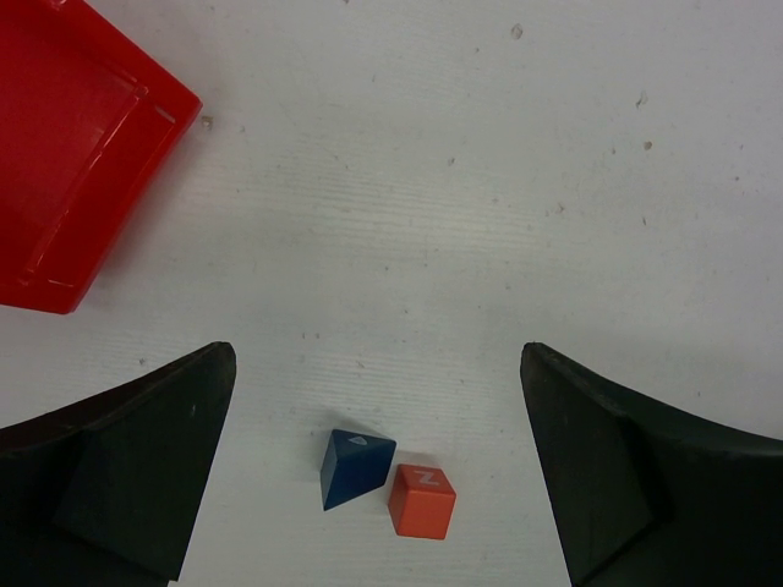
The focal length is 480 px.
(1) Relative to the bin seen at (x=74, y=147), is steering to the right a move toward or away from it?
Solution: away from
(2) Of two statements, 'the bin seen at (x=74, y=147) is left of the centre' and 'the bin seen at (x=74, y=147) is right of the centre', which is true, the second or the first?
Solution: the first
